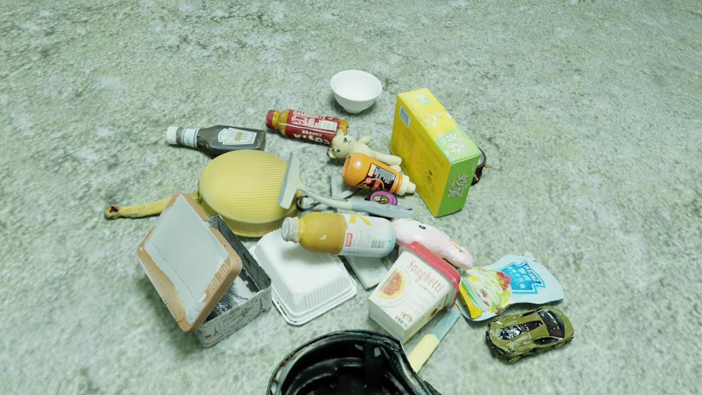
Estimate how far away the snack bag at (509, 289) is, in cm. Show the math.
Edge pixels: (457, 304), (556, 278)
Actual size ~ 17.8 cm
Size in pixels = sqrt((556 - 457)**2 + (304 - 278)**2) = 102 px
Focal length ~ 500 px
Distance = focal length * actual size / size in pixels = 500 * 17.8 / 102 = 87.3 cm
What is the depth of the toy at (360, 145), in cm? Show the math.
Edge pixels: (327, 148), (401, 163)
Actual size ~ 15.5 cm
Size in pixels = sqrt((401 - 327)**2 + (163 - 148)**2) = 76 px
Distance = focal length * actual size / size in pixels = 500 * 15.5 / 76 = 102.0 cm
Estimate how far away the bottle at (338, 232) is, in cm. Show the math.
Edge pixels: (281, 228), (395, 239)
Actual size ~ 18.6 cm
Size in pixels = sqrt((395 - 281)**2 + (239 - 228)**2) = 115 px
Distance = focal length * actual size / size in pixels = 500 * 18.6 / 115 = 80.9 cm
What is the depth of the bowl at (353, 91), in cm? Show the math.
Edge pixels: (331, 86), (382, 86)
Actual size ~ 11.9 cm
Size in pixels = 382 - 331 = 51 px
Distance = focal length * actual size / size in pixels = 500 * 11.9 / 51 = 116.7 cm
